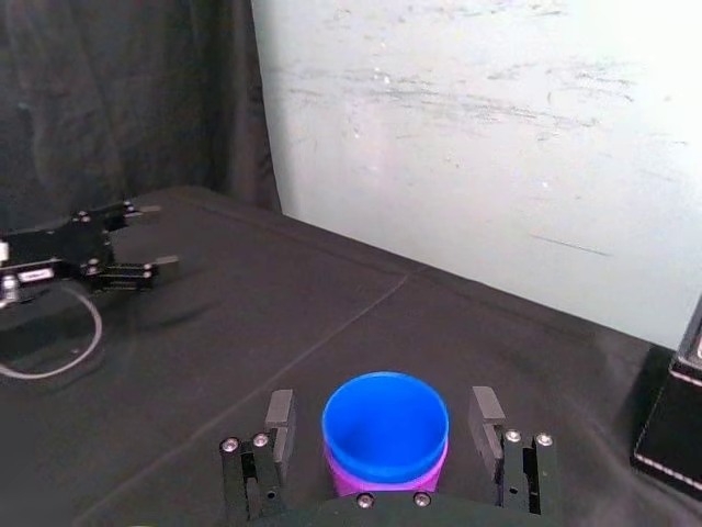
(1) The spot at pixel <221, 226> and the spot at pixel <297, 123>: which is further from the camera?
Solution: The spot at pixel <297, 123>.
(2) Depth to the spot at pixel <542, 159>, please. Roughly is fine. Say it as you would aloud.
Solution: Sixty-five centimetres.
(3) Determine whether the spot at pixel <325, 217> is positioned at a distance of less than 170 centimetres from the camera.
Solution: Yes.
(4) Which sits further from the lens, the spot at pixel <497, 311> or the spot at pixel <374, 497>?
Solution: The spot at pixel <497, 311>.
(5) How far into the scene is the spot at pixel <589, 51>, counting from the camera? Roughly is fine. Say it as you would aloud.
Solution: Fifty-six centimetres.
